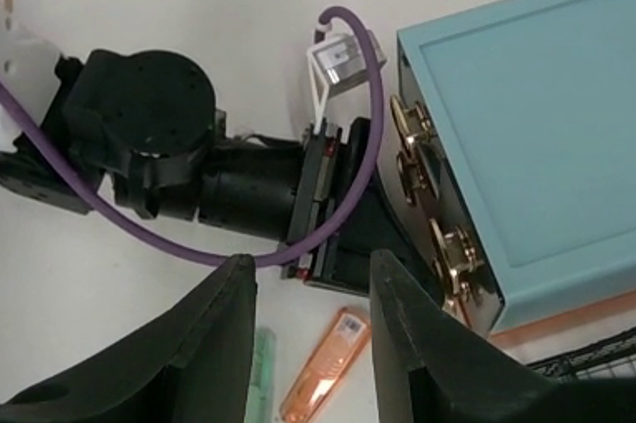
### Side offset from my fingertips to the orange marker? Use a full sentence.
The left/right displacement of the orange marker relative to the tool tip is 1.5 centimetres to the right.

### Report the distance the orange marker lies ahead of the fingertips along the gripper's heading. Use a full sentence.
Along the tool axis, the orange marker sits beyond the tool tip by 11.9 centimetres.

